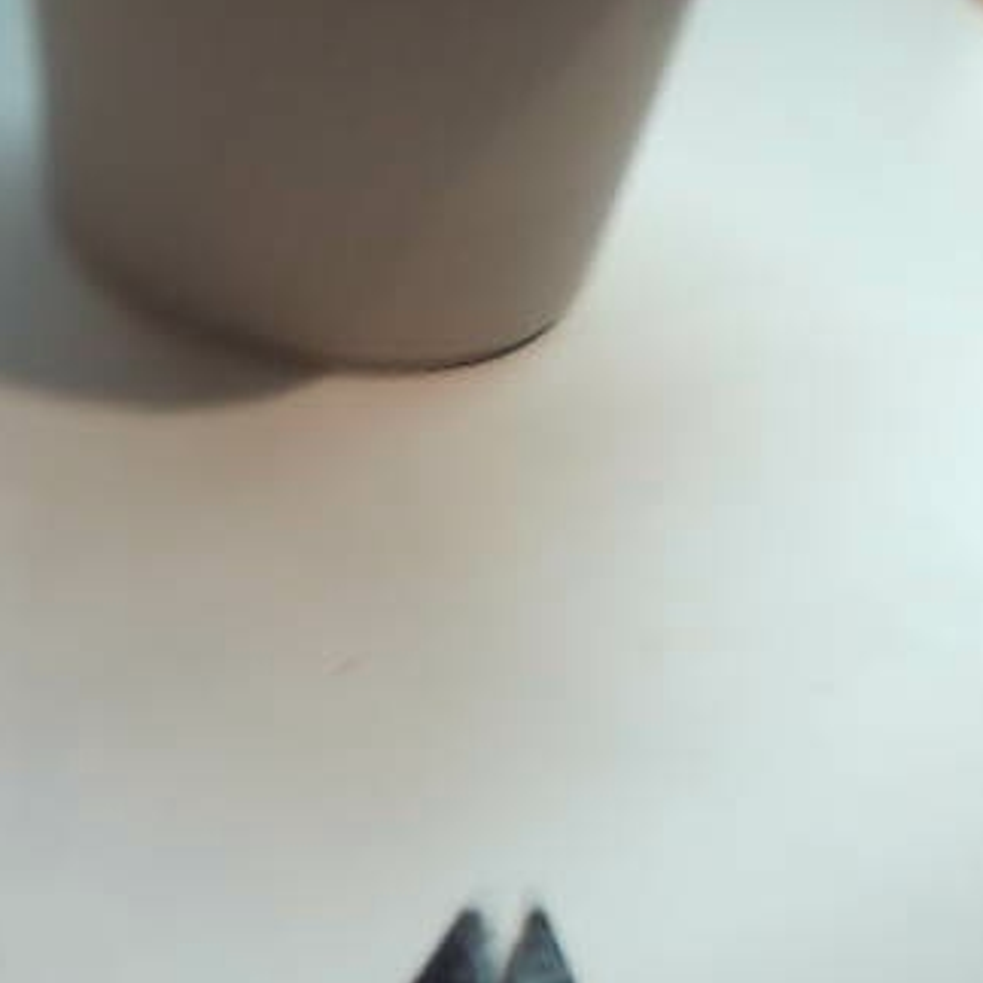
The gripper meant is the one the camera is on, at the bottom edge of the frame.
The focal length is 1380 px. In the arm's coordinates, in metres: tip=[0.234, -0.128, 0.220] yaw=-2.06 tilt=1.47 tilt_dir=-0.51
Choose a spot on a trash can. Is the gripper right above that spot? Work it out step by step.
Trash can: pixel (357, 44)
Spot straight below the gripper: below the picture
Gap right in the picture ≈ -0.054 m
Gap up in the picture ≈ 0.289 m
Picture right, in the arm's axes = (cos(yaw), sin(yaw)) = (cos(-2.06), sin(-2.06)) = (-0.470, -0.883)
Picture up, in the arm's axes = (-sin(yaw), cos(yaw)) = (0.883, -0.470)
Move = gap right · picture right + gap up · picture up = -0.054 · (-0.470, -0.883) + 0.289 · (0.883, -0.470) = (0.281, -0.088) m
Goal = tip + move = (0.234, -0.128) + (0.281, -0.088) = (0.515, -0.216) m
Length of the move = √(0.281² + (-0.088)²) = 0.294 m
Lined up (within 0.02 m)? 0.294 ≥ 0.02, so no
